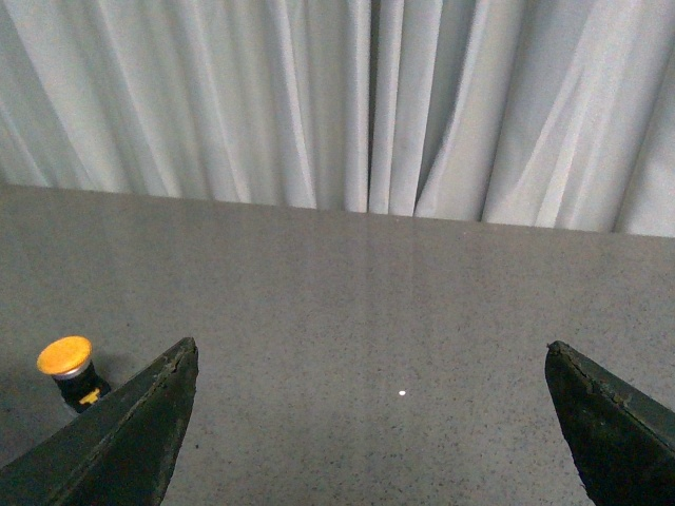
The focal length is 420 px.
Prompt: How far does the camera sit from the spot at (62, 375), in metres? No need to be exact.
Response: The depth is 0.32 metres.

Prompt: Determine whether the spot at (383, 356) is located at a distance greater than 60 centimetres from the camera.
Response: nope

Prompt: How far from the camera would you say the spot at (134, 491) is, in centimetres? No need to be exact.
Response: Looks like 7 centimetres.

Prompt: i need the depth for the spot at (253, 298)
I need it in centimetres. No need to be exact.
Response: I'd estimate 51 centimetres.

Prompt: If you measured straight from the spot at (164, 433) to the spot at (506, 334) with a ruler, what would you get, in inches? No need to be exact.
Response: They're about 16 inches apart.

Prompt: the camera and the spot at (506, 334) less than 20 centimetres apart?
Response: nope

